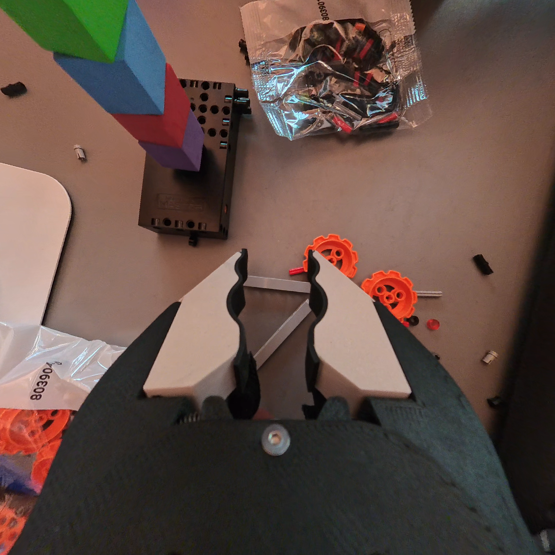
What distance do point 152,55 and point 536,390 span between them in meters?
0.28

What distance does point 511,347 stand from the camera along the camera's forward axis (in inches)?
6.92

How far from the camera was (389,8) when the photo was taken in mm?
177

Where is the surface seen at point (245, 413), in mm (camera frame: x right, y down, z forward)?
(-24, 102, 174)

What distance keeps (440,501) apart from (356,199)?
0.575ft

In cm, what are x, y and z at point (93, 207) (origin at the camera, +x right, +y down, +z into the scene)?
(-14.5, -5.5, 18.4)

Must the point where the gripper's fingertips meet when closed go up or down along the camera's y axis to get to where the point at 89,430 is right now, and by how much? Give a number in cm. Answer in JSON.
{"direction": "down", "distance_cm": 5.1}

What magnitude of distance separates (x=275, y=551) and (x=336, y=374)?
0.123 feet

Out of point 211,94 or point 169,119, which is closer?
point 169,119

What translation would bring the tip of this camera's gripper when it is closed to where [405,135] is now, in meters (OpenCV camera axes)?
(0.100, -0.095, 0.030)

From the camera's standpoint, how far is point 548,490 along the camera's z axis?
0.489 feet

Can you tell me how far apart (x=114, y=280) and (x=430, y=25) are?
1.044 feet

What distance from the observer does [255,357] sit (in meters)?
0.17

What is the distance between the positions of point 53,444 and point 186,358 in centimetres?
18.0

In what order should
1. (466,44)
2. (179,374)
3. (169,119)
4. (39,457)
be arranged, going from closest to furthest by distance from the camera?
(179,374), (169,119), (39,457), (466,44)

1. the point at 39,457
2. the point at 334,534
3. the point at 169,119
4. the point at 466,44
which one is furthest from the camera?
the point at 466,44

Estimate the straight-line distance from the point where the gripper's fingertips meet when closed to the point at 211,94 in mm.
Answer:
119

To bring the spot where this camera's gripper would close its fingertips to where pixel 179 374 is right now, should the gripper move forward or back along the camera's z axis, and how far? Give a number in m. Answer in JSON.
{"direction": "back", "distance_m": 0.086}

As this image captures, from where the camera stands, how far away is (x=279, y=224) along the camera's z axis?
0.596 ft

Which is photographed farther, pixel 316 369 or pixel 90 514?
pixel 316 369

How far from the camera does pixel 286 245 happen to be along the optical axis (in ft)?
0.59

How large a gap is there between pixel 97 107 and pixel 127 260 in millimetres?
124

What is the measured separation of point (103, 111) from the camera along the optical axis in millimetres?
185

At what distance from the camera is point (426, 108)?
0.18 m

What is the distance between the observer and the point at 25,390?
0.459ft

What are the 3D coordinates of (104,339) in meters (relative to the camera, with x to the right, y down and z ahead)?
(-0.135, 0.049, 0.182)

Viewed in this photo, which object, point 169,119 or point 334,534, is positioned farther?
point 169,119
